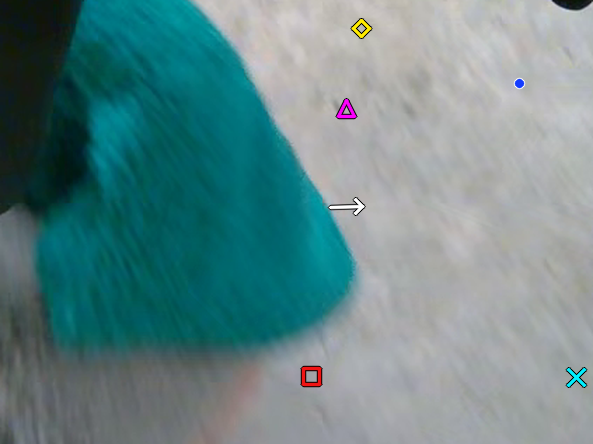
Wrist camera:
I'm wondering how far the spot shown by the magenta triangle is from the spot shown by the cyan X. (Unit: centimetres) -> 37.5cm
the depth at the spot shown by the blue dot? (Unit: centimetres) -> 55.1cm
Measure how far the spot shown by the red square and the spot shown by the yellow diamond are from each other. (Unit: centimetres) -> 36.8cm
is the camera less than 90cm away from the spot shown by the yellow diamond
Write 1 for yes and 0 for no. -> 1
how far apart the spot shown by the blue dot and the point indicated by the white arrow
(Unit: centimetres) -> 20.6cm
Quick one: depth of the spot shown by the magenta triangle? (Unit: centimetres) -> 56.3cm
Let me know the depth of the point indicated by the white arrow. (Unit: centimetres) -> 57.5cm
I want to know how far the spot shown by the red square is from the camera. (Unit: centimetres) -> 60.0cm
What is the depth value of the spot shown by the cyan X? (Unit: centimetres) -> 58.7cm
